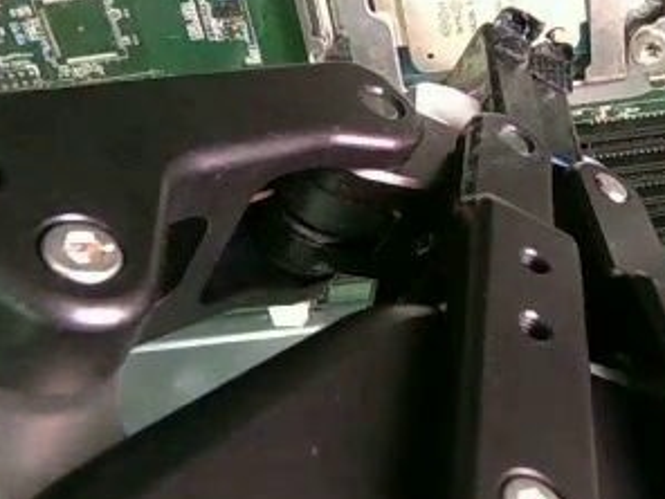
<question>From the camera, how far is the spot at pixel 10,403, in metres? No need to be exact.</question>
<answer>The camera is 0.07 metres from the spot at pixel 10,403.</answer>
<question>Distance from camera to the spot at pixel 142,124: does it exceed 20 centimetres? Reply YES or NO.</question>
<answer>NO</answer>
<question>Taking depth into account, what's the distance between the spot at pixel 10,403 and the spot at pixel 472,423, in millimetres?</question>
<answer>Straight line: 36 millimetres.</answer>
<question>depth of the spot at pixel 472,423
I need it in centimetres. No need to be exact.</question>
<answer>Its depth is about 7 centimetres.</answer>
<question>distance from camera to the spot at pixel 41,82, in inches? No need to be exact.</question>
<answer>8 inches.</answer>
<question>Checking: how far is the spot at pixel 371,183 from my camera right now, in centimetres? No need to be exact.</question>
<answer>I'd estimate 11 centimetres.</answer>
